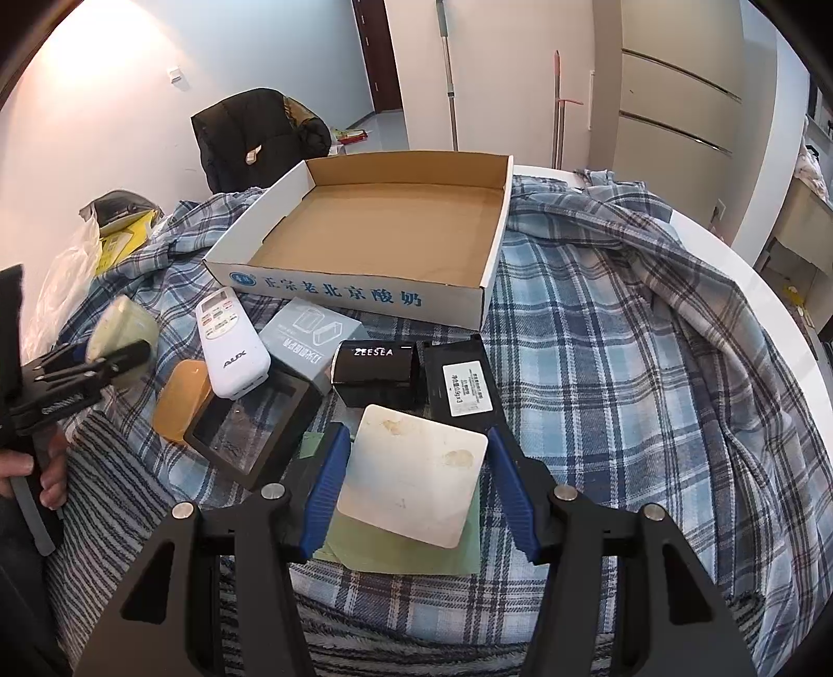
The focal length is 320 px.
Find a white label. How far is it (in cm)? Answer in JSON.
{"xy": [461, 383], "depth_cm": 15.4}
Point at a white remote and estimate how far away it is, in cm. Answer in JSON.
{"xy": [229, 349], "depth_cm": 17.6}
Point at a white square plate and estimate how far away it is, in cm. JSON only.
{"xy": [414, 477], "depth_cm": 10.4}
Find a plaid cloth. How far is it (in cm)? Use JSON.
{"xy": [625, 365], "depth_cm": 16.8}
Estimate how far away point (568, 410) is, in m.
0.159
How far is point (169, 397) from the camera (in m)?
0.172
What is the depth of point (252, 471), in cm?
14.1
